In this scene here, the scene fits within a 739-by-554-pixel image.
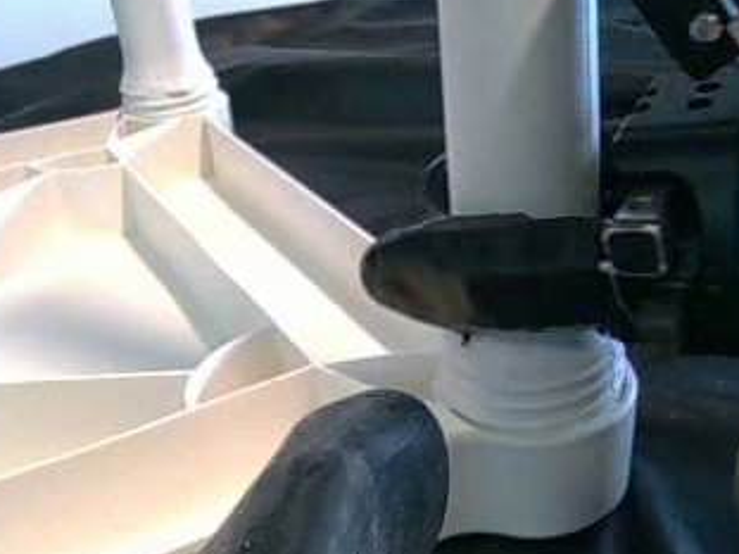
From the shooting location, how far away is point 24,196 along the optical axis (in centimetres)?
39.6

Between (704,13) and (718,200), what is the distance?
0.04m

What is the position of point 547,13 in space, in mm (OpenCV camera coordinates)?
(38, -55, 205)

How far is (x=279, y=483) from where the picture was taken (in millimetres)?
76

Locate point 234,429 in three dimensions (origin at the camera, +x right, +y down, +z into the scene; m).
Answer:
(-0.030, 0.035, 0.227)

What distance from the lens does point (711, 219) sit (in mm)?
196

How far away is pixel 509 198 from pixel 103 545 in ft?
0.37

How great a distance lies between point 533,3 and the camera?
0.669 ft

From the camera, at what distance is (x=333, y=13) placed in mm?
750

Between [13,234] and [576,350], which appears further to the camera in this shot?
[13,234]

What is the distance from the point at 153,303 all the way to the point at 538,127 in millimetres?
177

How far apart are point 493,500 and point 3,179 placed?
0.27 meters

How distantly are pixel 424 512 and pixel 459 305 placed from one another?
0.13 meters

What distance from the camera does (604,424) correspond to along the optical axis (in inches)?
8.81

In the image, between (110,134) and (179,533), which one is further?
(110,134)

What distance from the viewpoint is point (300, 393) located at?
0.770 ft

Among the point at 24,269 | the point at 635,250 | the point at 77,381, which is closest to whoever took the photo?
the point at 635,250

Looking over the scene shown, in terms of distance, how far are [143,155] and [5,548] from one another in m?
0.25

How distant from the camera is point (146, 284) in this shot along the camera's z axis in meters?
0.36

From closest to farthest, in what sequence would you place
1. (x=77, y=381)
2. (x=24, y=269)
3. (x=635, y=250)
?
(x=635, y=250) < (x=77, y=381) < (x=24, y=269)

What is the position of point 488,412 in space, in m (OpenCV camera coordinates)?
(0.028, 0.032, 0.227)

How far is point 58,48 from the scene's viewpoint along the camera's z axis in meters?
0.68

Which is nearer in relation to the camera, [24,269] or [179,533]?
[179,533]
